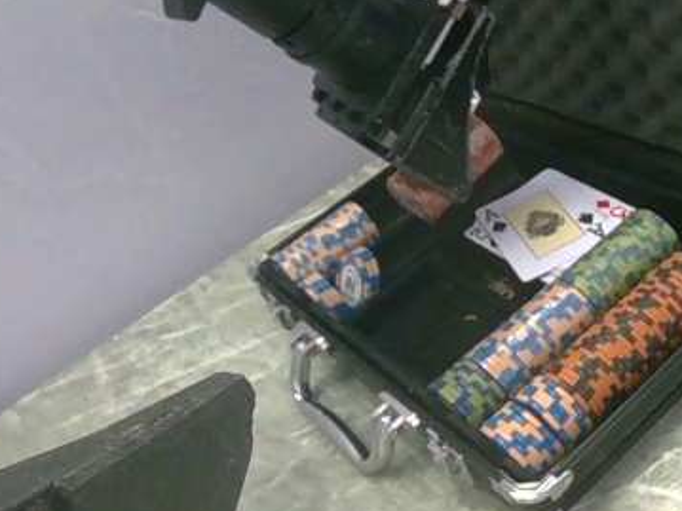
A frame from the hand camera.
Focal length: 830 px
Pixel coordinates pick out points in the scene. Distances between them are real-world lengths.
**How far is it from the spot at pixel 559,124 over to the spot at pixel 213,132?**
27.7 centimetres

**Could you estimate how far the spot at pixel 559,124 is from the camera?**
55.7 centimetres

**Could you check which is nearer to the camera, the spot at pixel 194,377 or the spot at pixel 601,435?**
the spot at pixel 601,435

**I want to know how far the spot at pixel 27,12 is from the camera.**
60.3 centimetres

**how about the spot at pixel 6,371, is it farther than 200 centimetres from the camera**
no

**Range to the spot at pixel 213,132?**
68.5 centimetres

